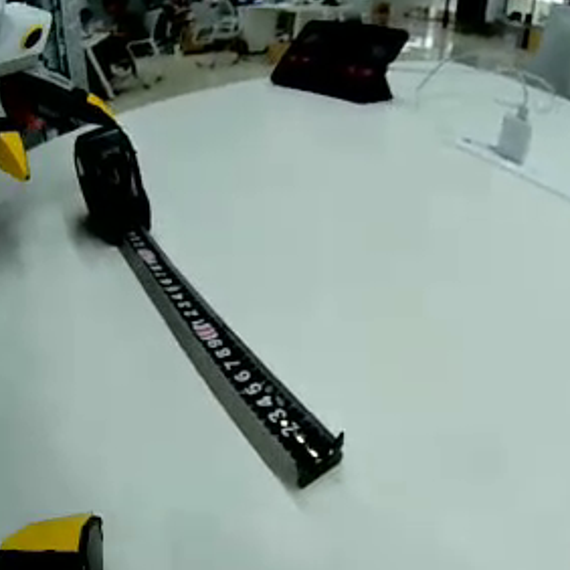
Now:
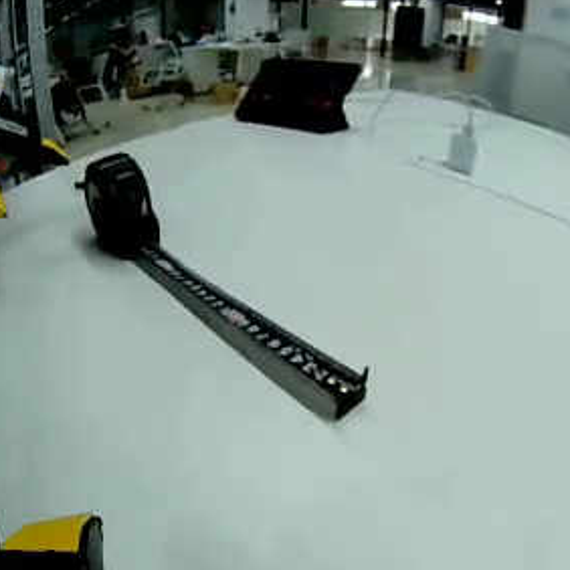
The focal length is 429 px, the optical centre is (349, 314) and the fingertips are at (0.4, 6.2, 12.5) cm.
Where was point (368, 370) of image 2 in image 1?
[346, 429]
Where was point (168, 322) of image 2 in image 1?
[140, 324]
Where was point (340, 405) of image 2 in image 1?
[307, 471]
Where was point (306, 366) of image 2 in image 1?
[273, 414]
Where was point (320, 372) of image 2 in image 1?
[288, 424]
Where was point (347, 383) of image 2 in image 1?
[319, 446]
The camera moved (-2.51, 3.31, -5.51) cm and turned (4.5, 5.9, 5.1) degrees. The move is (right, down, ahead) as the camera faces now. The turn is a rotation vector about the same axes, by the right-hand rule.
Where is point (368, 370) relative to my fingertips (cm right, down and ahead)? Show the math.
Same point in image 1: (346, 429)
Lens distortion: small
Without the rotation = (346, 429) rotated by (-4.5, -5.9, -5.1) degrees = (313, 468)
Disparity in y = 468 - 370 = 98 px
Pixels from centre = 468 - 314 = 154 px
Depth = (focal length × move down - pixels from centre × move ahead) / disparity = (429 × 3.31 - 154 × (-5.51)) / 98 = (1419.99 - (-848.54)) / 98 = 2268.53 / 98 = 23.1 cm
Right of the camera = (x - centre x) × depth / focal length = (368 - 349) × 23.1 / 429 = 1.0 cm
Down from the camera = (y - centre y) × depth / focal length = (370 - 314) × 23.1 / 429 = 3.0 cm
From the fingertips = (right, down, depth) - fingertips = (1.0, 3.0, 23.1) - (0.4, 6.2, 12.5) = (0.6, -3.2, 10.6) cm
Between the fingers? no
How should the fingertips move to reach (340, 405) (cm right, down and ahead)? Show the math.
Same point in image 1: (307, 471)
Lens distortion: small
Without the rotation = (307, 471) rotated by (-4.5, -5.9, -5.1) degrees = (276, 518)
Disparity in y = 518 - 405 = 113 px
Pixels from centre = 518 - 314 = 204 px
Depth = (focal length × move down - pixels from centre × move ahead) / disparity = (429 × 3.31 - 204 × (-5.51)) / 113 = (1419.99 - (-1124.04)) / 113 = 2544.03 / 113 = 22.5 cm
Right of the camera = (x - centre x) × depth / focal length = (340 - 349) × 22.5 / 429 = -0.5 cm
Down from the camera = (y - centre y) × depth / focal length = (405 - 314) × 22.5 / 429 = 4.8 cm
From the fingertips = (right, down, depth) - fingertips = (-0.5, 4.8, 22.5) - (0.4, 6.2, 12.5) = (-0.9, -1.4, 10.0) cm
Between the fingers? no
